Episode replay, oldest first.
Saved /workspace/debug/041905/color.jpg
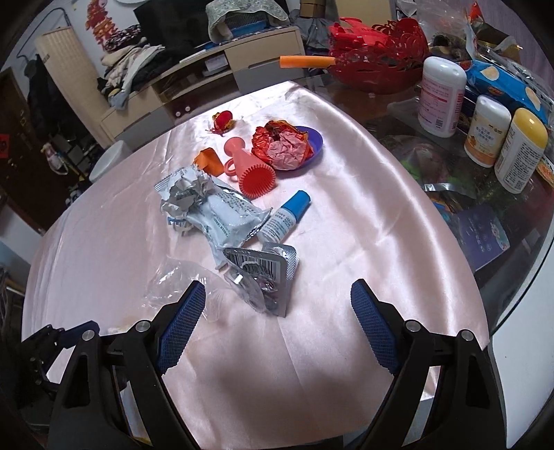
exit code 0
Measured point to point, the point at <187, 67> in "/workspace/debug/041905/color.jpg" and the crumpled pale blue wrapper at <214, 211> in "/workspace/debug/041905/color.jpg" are 1506 mm apart.
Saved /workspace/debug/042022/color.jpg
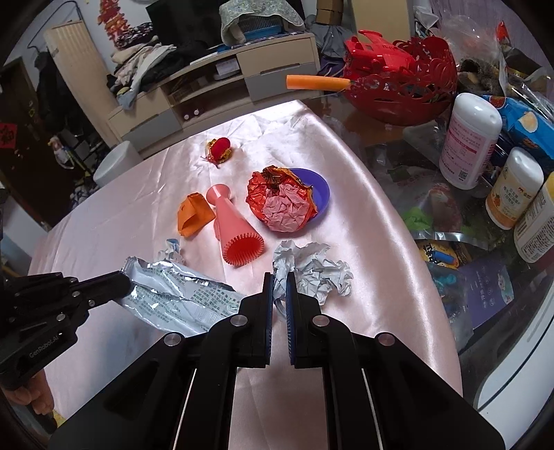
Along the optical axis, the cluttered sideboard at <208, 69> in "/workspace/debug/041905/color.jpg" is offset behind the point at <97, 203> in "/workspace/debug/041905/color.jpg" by 763 mm.
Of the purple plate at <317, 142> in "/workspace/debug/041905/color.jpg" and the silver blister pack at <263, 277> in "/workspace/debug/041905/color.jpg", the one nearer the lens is the silver blister pack.
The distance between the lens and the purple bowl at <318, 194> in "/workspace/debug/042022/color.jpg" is 204 mm.
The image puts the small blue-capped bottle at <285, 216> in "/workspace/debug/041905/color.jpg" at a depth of 171 mm.
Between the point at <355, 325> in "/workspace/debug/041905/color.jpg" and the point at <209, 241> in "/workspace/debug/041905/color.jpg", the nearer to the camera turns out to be the point at <355, 325> in "/workspace/debug/041905/color.jpg".
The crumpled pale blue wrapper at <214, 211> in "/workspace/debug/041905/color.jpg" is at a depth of 184 mm.
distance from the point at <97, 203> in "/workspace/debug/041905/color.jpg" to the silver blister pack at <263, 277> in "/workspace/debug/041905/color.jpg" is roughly 437 mm
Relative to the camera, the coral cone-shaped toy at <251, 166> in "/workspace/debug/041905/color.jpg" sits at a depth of 189 mm.
